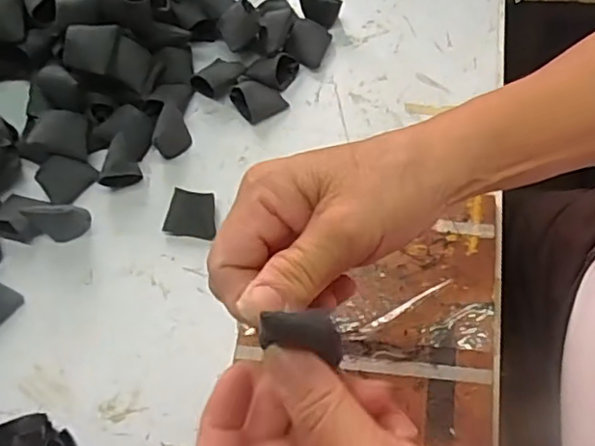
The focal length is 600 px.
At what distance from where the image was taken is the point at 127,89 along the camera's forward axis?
0.524 metres

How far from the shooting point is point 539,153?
0.902ft

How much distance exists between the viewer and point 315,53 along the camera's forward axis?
0.539 metres

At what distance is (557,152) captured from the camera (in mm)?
279

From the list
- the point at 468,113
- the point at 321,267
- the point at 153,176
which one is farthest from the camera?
the point at 153,176

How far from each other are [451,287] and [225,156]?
0.713 ft

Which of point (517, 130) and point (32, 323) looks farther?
point (32, 323)

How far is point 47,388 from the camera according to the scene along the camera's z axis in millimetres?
469

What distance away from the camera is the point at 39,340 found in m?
0.484

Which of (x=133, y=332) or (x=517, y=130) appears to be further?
(x=133, y=332)

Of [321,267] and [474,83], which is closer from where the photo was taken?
[321,267]

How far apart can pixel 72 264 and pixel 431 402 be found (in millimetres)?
295

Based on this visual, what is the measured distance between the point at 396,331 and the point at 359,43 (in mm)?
266

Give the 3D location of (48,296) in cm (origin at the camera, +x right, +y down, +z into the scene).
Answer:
(-18.8, 5.5, 49.4)

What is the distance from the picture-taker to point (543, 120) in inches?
10.58

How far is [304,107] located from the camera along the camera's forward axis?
1.714 feet

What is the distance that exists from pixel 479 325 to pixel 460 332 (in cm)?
1.5

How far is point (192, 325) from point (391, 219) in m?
0.275

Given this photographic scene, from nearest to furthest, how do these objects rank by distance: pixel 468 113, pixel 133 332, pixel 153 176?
pixel 468 113 → pixel 133 332 → pixel 153 176

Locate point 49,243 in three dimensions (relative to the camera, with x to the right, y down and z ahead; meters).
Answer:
(-0.196, 0.015, 0.514)

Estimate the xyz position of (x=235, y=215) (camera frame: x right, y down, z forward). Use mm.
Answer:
(-23, -3, 236)

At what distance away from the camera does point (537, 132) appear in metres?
0.269

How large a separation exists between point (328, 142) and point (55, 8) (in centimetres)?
25.4
